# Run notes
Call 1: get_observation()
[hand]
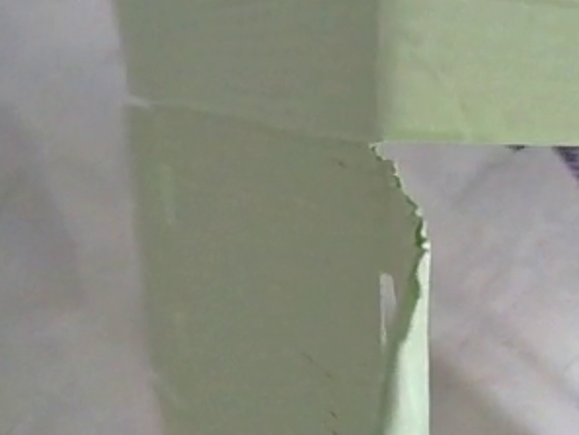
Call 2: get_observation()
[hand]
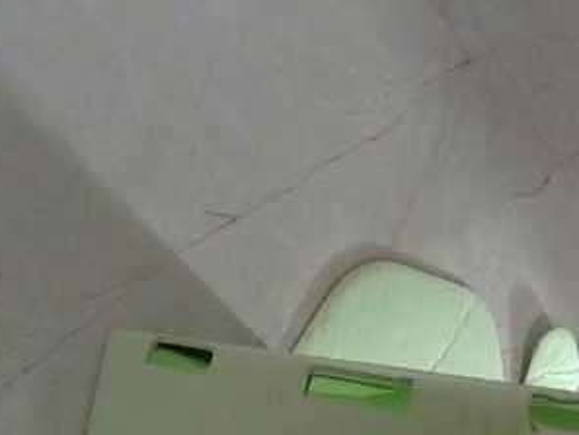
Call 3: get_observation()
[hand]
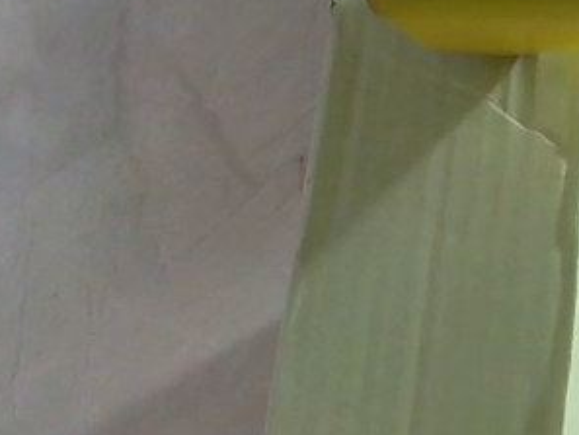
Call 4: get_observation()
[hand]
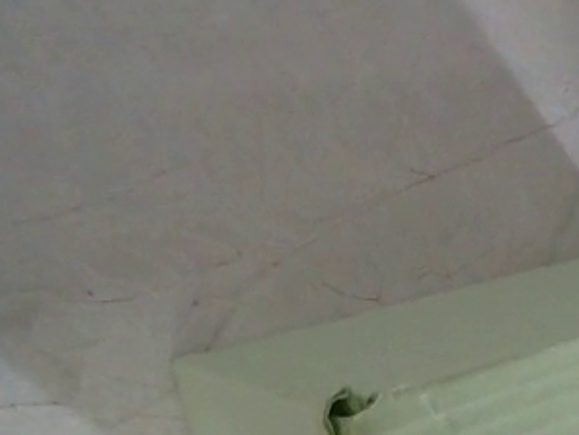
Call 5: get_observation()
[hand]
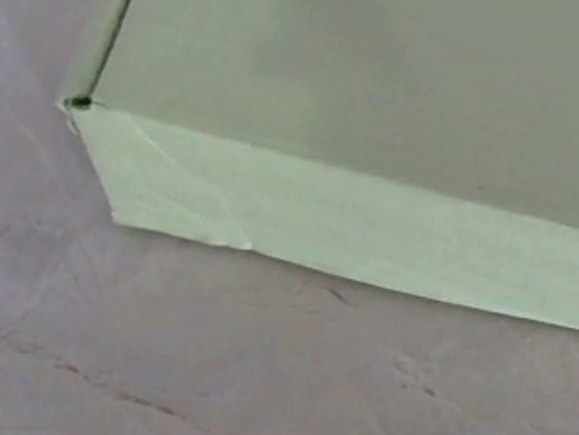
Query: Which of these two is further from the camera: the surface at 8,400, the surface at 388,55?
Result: the surface at 8,400
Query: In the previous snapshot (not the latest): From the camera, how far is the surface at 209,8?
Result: 20.6 cm
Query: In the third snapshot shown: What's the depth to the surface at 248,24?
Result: 27.7 cm
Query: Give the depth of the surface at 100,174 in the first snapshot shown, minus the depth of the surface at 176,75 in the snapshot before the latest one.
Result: 25.3 cm
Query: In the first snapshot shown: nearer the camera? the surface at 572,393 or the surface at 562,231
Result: the surface at 572,393
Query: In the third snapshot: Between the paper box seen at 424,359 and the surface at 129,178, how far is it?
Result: 20.2 cm
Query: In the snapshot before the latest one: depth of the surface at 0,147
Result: 18.6 cm
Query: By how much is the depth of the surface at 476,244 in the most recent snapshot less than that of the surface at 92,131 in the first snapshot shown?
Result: 33.4 cm
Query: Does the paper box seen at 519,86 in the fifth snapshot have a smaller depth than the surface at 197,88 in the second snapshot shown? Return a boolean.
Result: true
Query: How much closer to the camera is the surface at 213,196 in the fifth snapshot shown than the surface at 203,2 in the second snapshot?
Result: 2.8 cm
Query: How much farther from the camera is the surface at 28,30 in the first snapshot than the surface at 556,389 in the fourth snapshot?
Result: 38.3 cm
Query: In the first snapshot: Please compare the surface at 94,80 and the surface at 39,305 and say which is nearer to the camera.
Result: the surface at 39,305
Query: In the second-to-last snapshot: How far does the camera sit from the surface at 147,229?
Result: 19.4 cm
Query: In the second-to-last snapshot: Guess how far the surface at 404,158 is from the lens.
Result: 21.9 cm
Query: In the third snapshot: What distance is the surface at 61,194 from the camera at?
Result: 29.4 cm
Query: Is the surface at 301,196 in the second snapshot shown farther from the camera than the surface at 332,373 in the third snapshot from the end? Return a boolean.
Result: true
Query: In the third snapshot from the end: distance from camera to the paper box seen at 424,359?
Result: 9.3 cm
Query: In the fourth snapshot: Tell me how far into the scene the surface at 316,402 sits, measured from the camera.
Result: 10.0 cm
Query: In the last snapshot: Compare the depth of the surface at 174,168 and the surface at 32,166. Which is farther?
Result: the surface at 32,166
